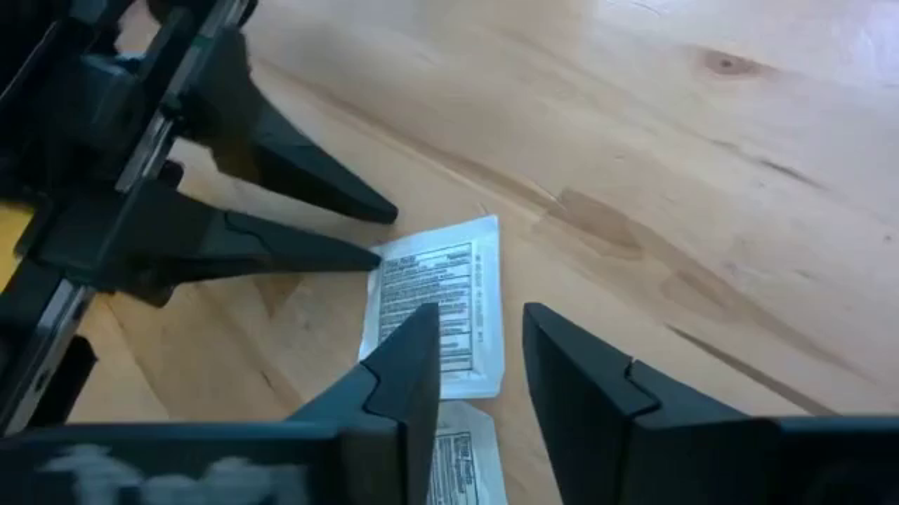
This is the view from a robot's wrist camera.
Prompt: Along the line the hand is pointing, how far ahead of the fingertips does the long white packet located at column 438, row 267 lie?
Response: Approx. 4.7 cm.

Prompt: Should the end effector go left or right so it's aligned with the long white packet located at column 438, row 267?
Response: Left, no doubt.

